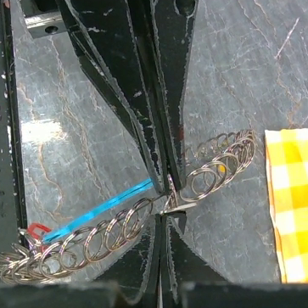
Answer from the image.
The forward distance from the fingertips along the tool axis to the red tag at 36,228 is 8.5cm.
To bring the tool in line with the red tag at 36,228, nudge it left.
